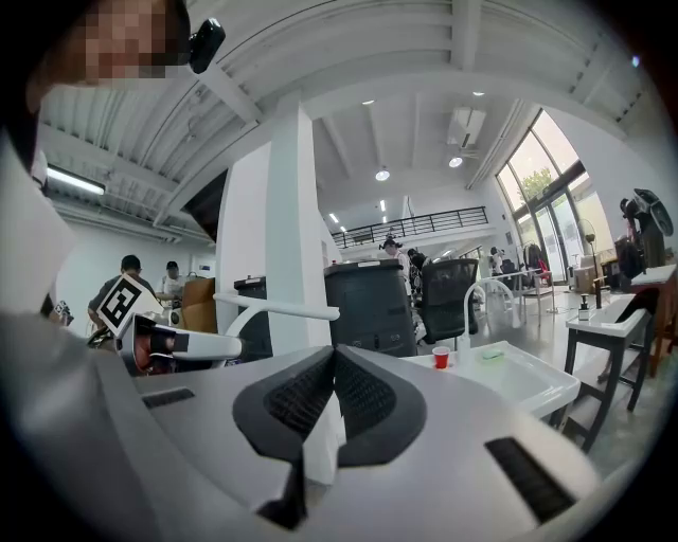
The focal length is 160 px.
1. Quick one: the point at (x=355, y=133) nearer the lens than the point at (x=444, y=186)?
yes
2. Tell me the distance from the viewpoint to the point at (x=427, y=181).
Its depth is about 17.7 feet.
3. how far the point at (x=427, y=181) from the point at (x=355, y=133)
The distance is about 10.8 feet.
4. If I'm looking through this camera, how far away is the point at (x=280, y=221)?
2.4 feet or so.
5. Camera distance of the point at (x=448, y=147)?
The camera is 13.3 feet from the point at (x=448, y=147).
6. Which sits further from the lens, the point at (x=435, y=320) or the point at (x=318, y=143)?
The point at (x=318, y=143).
